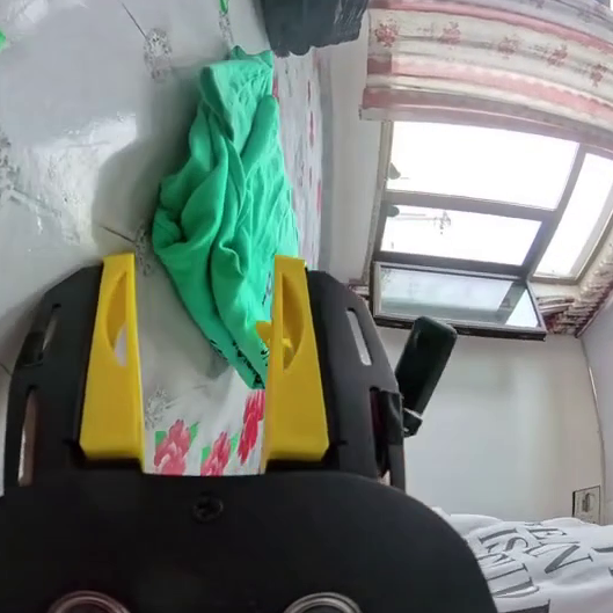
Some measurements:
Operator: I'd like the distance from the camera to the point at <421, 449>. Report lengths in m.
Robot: 2.020 m from the camera.
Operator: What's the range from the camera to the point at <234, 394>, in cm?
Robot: 35.9 cm, roughly.
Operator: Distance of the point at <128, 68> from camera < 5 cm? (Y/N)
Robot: N.
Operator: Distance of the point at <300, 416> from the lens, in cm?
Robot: I'd say 7.5 cm.
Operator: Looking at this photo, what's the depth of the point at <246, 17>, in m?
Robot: 0.241 m.
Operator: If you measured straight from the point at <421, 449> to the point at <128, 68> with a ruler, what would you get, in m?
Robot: Around 2.333 m.
